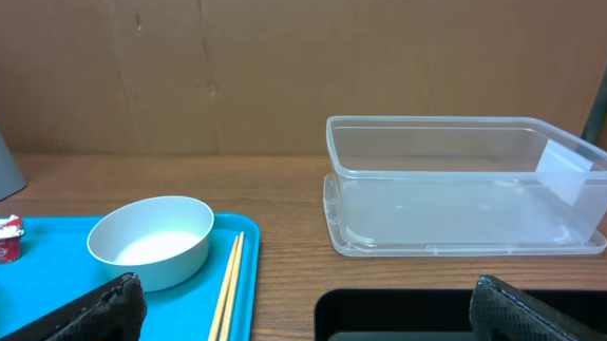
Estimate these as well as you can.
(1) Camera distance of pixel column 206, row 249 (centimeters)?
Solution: 36.0 centimeters.
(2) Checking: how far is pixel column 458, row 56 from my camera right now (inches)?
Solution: 21.8 inches.
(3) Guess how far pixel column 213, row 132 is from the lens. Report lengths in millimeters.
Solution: 624 millimeters.
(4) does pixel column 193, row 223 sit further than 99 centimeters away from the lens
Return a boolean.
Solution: False
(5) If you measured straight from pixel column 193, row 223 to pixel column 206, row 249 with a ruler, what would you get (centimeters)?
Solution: 5.6 centimeters.
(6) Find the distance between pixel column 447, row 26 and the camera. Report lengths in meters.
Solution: 0.534 meters.
